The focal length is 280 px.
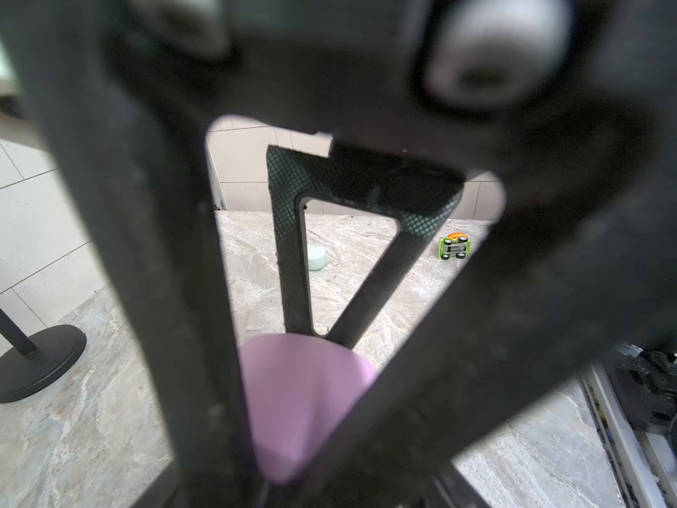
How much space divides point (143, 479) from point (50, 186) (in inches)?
18.42

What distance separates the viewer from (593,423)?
0.879 feet

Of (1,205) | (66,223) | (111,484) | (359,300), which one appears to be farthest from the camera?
(66,223)

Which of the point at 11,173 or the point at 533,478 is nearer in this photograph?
the point at 533,478

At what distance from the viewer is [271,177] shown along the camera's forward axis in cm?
10.2

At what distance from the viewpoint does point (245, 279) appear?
1.554 feet

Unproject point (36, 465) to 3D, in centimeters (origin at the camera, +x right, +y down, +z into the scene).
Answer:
(-31.1, 20.2, 24.7)

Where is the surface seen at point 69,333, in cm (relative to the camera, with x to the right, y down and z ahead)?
(-40.3, 11.1, 37.6)

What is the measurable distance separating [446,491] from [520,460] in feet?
0.807

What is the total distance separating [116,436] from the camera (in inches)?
10.56

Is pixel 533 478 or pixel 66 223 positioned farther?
pixel 66 223

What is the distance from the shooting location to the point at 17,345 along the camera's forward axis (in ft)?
1.066

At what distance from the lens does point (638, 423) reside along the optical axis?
26.0cm

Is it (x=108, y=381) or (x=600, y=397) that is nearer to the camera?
(x=600, y=397)

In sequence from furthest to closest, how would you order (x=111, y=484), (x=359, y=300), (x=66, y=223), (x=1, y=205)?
1. (x=66, y=223)
2. (x=1, y=205)
3. (x=111, y=484)
4. (x=359, y=300)

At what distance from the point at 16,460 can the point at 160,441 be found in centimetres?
15.9

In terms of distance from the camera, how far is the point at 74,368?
34.1 centimetres

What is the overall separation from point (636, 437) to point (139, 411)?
47.2 cm

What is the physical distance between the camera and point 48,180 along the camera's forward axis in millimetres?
427

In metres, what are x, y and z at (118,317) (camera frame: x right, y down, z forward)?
(-0.358, 0.096, 0.419)

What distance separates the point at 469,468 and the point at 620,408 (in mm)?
150

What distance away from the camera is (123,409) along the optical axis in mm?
292

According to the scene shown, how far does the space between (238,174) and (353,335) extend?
73.5cm
